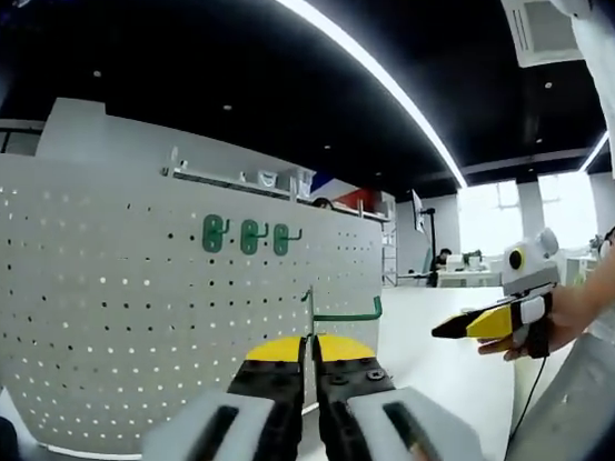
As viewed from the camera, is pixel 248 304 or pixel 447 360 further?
pixel 447 360

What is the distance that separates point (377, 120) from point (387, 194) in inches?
106.77

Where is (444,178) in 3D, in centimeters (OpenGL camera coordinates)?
(316.6, 119.0, -469.1)

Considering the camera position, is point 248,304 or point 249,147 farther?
point 249,147

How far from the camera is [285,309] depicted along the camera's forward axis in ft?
1.065

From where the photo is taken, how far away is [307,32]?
1512 mm

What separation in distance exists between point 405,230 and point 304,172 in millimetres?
3243

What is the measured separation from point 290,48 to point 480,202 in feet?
17.772

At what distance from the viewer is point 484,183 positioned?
453.8cm

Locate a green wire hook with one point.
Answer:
[345, 317]

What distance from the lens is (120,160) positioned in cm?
192.1

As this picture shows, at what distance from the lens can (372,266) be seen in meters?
0.501

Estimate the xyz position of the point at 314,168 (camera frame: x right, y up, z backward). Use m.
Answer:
(0.116, 1.076, -3.980)

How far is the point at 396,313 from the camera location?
1.076m

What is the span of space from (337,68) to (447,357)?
247.5 cm

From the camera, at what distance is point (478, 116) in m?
2.530

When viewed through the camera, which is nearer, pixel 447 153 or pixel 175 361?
pixel 175 361

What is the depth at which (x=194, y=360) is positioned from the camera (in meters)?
0.224
